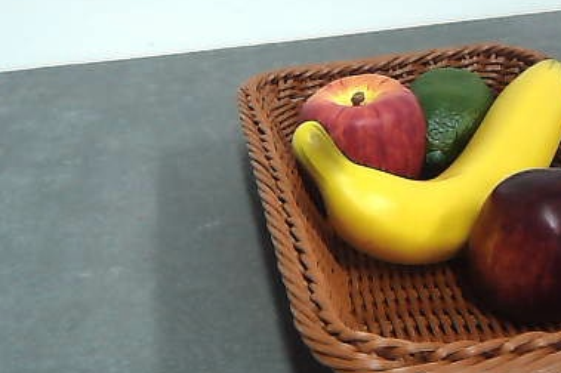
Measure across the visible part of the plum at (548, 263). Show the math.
True size ≈ 6.2 cm
Opposite edges: (548, 169), (548, 321)
Size in the image = 321 - 169 = 152 px
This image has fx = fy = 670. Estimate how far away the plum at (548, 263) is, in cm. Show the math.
Distance from the camera = focal length * true size / size in the image = 670 * 6.2 / 152 = 27.3 cm
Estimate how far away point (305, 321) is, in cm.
22.9
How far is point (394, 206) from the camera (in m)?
0.297
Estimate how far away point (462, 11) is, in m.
0.706
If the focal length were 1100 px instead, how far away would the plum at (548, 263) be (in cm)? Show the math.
Distance from the camera = focal length * true size / size in the image = 1100 * 6.2 / 152 = 44.9 cm
